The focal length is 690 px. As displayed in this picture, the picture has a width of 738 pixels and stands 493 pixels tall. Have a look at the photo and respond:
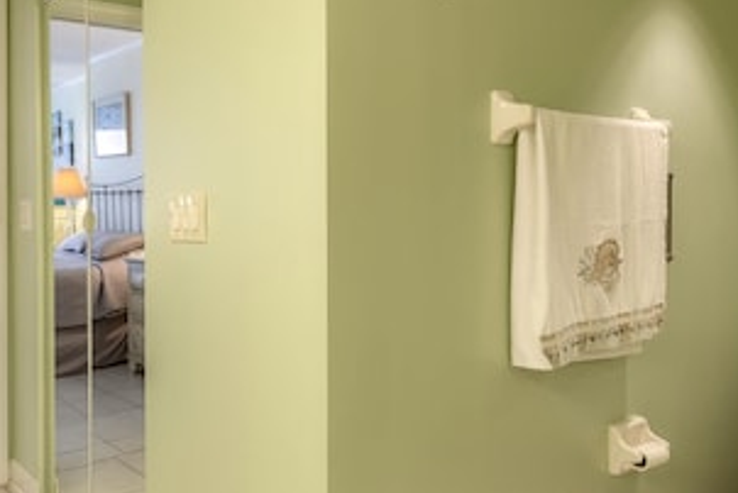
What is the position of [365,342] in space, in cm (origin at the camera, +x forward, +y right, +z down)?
(142, -2, 19)

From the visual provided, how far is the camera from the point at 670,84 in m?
2.25

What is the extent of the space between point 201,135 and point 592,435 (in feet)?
4.22

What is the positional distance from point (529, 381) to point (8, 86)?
2238 millimetres

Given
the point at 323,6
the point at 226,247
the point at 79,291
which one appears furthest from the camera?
the point at 79,291

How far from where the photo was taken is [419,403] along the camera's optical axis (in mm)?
1548

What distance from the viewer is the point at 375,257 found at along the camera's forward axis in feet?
4.67

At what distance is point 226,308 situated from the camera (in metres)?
1.59

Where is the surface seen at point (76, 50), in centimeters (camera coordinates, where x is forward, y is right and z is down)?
(225, -103, -70)

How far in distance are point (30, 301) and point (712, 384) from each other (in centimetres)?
235

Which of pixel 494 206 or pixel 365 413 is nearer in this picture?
pixel 365 413

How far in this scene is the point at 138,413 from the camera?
2382 millimetres

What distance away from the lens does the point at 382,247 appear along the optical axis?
1.44m

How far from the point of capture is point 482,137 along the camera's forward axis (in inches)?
65.2

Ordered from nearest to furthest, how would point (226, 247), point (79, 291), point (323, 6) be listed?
point (323, 6) → point (226, 247) → point (79, 291)

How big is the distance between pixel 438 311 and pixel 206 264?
55 cm

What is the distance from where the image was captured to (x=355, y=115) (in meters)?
1.36

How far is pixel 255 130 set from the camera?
57.9 inches

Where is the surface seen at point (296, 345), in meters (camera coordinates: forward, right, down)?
(1.41, -0.15, 0.20)

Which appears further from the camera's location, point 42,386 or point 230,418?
point 42,386

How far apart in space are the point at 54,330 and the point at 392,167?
1659 mm

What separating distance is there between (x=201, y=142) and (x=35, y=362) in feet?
4.73

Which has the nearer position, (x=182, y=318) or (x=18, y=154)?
(x=182, y=318)
